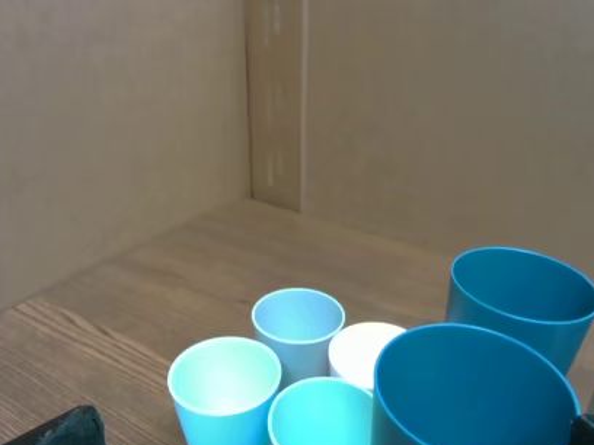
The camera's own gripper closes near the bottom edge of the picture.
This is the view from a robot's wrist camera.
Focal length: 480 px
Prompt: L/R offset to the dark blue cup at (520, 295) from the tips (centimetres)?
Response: Close to 13.0 centimetres to the right.

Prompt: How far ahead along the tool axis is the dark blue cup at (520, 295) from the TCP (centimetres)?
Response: Still 22.5 centimetres.

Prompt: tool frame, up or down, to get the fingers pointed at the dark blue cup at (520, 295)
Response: To aim directly at the dark blue cup at (520, 295), the end effector must shift, in its own frame, down.

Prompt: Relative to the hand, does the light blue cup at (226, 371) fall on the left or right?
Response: Left, no doubt.

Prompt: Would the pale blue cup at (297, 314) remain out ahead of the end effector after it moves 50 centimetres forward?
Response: Nope

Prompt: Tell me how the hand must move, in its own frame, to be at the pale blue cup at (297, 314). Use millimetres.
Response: Measured from the fingertips in the gripper's frame, the pale blue cup at (297, 314) lies 38 millimetres to the left, 158 millimetres down and 294 millimetres forward.

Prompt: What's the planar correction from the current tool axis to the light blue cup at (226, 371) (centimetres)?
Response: Go 8.7 centimetres to the left and 16.2 centimetres down.

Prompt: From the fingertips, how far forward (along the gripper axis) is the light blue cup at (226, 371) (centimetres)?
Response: Around 21.8 centimetres to go.

